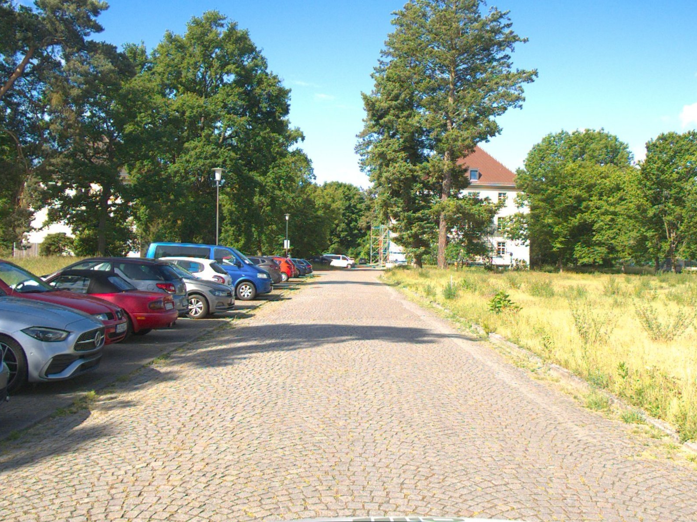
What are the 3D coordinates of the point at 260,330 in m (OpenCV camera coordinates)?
(-1.85, 1.40, 14.96)

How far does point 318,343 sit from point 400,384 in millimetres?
4152

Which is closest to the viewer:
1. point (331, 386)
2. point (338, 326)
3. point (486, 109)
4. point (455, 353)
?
point (331, 386)

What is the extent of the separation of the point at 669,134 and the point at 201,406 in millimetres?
56382

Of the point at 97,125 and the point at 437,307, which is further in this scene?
the point at 97,125

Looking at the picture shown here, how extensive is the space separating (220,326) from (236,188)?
62834mm

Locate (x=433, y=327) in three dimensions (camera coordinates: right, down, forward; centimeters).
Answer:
(196, 146, 1608)

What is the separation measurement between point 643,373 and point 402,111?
59815mm

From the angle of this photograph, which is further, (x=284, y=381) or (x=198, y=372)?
(x=198, y=372)

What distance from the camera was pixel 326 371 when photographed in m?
9.40

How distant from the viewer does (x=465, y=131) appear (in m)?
64.9

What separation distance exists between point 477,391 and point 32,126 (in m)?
51.4

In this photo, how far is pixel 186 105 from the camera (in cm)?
7201

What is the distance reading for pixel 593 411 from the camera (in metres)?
7.46

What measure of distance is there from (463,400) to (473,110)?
59.3 m

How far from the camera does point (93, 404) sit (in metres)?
7.72

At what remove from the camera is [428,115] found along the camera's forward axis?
65.8 metres

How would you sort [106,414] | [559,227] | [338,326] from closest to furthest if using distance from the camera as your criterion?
[106,414] < [338,326] < [559,227]

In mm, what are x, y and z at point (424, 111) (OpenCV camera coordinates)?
(7124, -13454, 65856)

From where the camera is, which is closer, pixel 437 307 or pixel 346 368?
pixel 346 368

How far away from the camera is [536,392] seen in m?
8.43

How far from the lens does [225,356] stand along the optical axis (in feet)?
35.9

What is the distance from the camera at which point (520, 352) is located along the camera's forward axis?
12.2 metres
